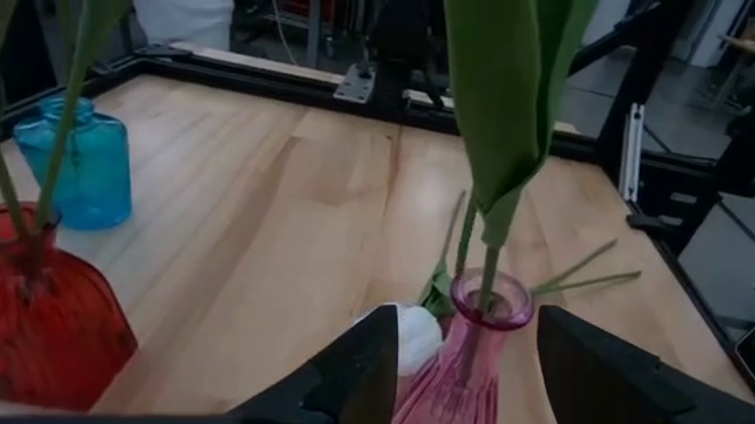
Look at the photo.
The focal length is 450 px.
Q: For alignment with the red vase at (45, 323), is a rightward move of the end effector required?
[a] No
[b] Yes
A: a
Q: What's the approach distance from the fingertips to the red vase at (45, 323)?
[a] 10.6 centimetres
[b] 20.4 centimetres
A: a
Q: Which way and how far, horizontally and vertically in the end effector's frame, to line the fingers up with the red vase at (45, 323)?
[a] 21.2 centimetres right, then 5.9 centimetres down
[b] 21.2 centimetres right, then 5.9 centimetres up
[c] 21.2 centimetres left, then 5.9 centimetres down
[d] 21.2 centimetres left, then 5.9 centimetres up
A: c
